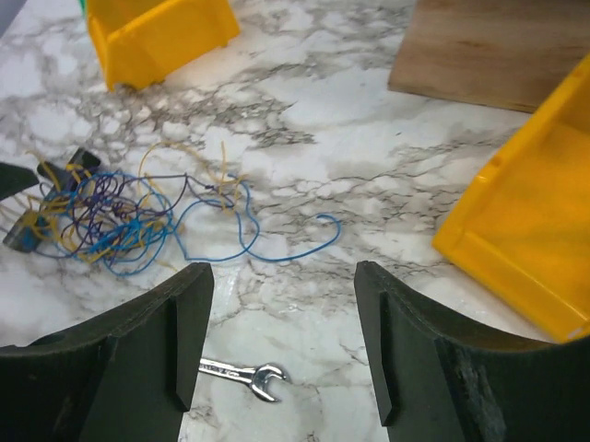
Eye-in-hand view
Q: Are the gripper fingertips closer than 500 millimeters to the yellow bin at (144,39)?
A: Yes
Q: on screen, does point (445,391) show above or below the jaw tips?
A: Below
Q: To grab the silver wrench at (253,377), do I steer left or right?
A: Left
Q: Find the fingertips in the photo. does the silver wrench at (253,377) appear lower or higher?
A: Lower
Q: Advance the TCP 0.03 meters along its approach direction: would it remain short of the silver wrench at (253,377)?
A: No
